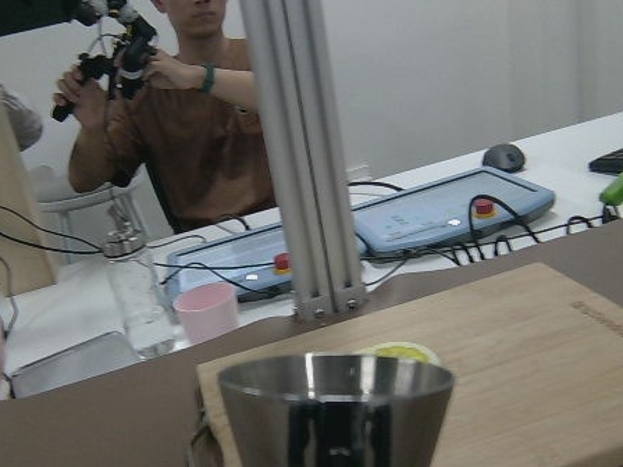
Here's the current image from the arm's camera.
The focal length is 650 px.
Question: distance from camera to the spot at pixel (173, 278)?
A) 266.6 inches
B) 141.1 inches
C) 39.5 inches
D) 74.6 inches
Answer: C) 39.5 inches

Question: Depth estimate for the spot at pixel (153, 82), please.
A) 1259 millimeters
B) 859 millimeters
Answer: A) 1259 millimeters

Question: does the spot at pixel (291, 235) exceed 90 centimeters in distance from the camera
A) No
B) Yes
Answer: A) No

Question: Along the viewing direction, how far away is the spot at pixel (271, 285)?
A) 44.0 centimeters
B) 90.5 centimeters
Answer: B) 90.5 centimeters

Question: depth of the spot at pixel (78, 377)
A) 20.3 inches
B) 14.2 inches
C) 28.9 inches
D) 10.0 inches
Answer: C) 28.9 inches

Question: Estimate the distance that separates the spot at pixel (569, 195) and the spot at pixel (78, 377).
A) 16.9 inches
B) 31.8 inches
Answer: B) 31.8 inches

